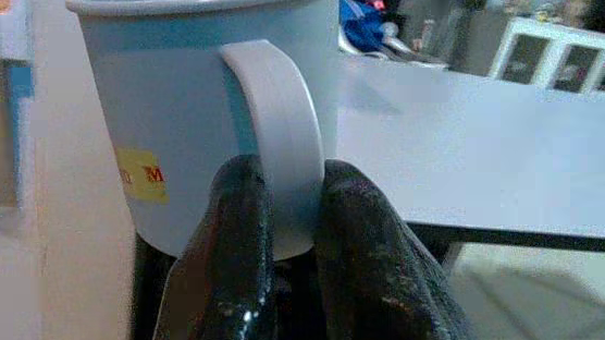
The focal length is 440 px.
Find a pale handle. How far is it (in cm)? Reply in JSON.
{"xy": [280, 102], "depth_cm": 8.5}
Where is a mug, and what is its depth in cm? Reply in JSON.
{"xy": [214, 68], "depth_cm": 10.1}
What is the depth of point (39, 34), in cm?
33.0
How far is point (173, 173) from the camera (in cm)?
12.4
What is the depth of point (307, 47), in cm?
11.2
